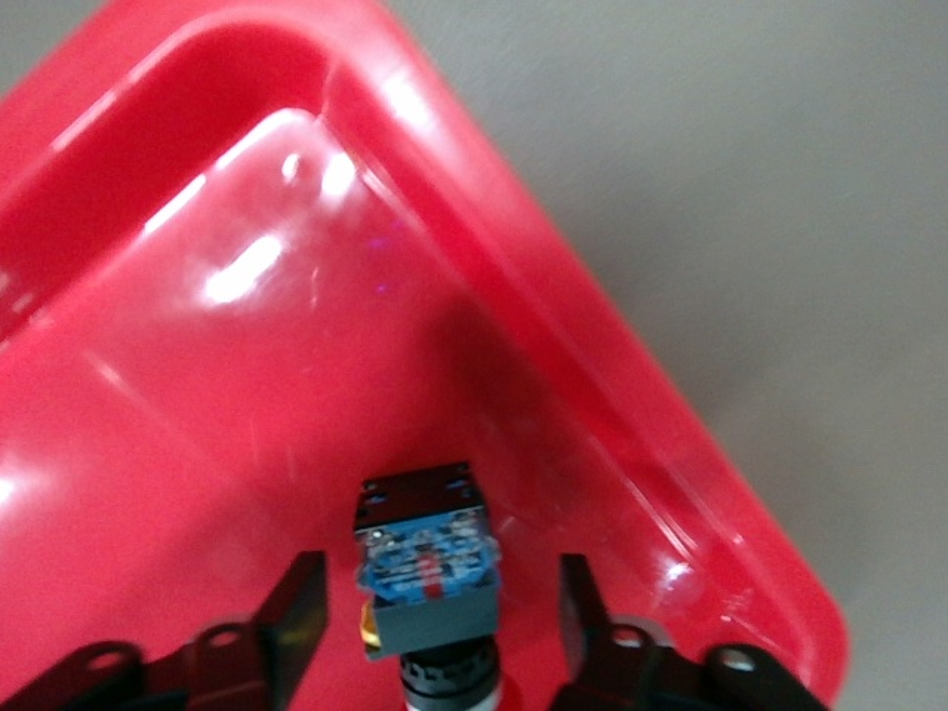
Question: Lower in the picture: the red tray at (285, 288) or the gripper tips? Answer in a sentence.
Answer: The gripper tips are lower in the picture.

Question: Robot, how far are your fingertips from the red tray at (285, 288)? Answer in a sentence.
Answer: The distance separating the red tray from the fingertips is 93 mm.

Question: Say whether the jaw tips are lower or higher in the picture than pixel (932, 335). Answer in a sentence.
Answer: In the picture, the jaw tips appear lower than pixel (932, 335).

